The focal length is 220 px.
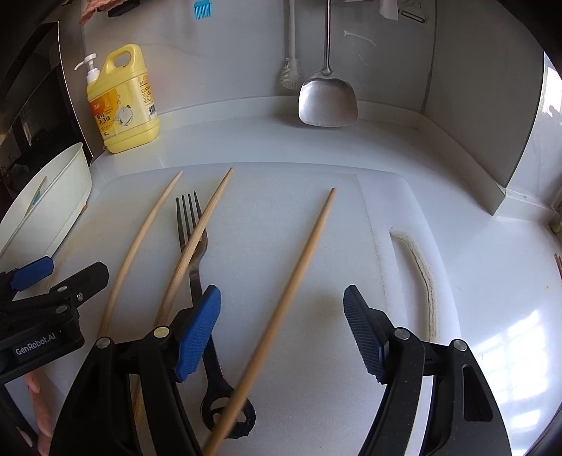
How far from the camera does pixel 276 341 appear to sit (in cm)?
10.9

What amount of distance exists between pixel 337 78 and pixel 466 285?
0.323m

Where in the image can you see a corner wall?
(492, 123)

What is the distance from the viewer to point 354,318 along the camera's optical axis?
96 millimetres

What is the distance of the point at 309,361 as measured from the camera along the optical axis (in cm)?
10.2

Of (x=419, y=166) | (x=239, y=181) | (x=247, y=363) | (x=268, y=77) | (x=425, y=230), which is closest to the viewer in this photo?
(x=247, y=363)

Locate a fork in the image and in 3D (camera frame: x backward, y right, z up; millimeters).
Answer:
[202,246], at (-150, -59, -5)

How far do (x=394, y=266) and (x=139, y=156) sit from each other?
40.4 centimetres

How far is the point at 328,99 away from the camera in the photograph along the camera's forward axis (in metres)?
0.274

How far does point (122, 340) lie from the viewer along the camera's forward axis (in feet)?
0.341

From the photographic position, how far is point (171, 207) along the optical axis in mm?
184

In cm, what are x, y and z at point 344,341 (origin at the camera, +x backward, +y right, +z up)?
(-10.8, 3.5, -5.7)

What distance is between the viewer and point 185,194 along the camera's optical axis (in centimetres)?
19.5

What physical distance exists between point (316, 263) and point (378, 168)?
0.544 feet

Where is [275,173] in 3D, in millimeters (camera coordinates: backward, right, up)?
(-209, -7, 66)

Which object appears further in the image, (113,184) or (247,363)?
(113,184)

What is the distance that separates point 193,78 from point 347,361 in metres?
0.478

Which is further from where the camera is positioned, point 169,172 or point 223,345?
point 169,172

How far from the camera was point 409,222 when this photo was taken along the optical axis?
0.164 metres
